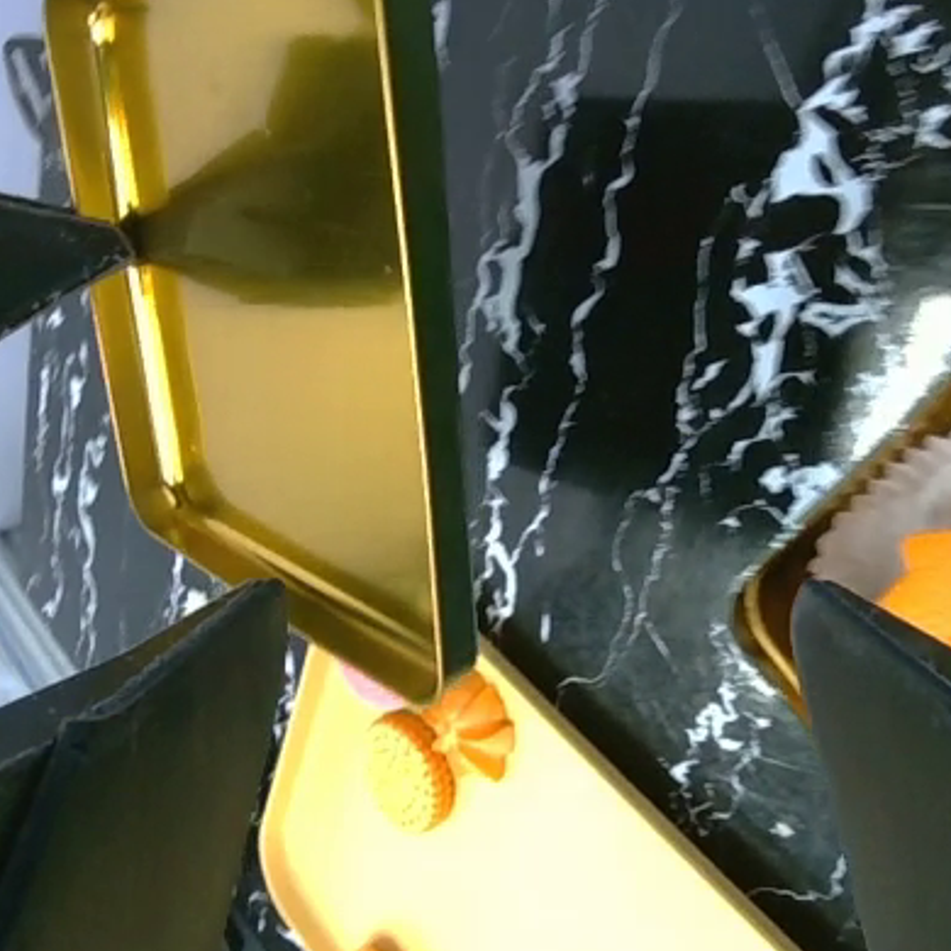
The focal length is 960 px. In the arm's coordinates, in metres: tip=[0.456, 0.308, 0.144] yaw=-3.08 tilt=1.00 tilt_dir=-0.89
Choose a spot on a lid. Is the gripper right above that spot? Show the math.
Lid: at (249, 108)
Spot straight below the gripper: (813, 520)
Offset right in the image ≈ -0.126 m
Offset up in the image ≈ 0.101 m
Image right, in the arm's axes = (cos(yaw), sin(yaw)) = (cos(-3.08), sin(-3.08)) = (-0.998, -0.062)
Image up, in the arm's axes = (-sin(yaw), cos(yaw)) = (0.062, -0.998)
Move = offset right · image right + offset up · image up = -0.126 · (-0.998, -0.062) + 0.101 · (0.062, -0.998) = (0.132, -0.093) m
Goal = tip + move = (0.456, 0.308) + (0.132, -0.093) = (0.588, 0.215) m
Distance to move = √(0.132² + (-0.093)²) = 0.161 m
Lined up (within 0.02 m)? 0.161 ≥ 0.02, so no
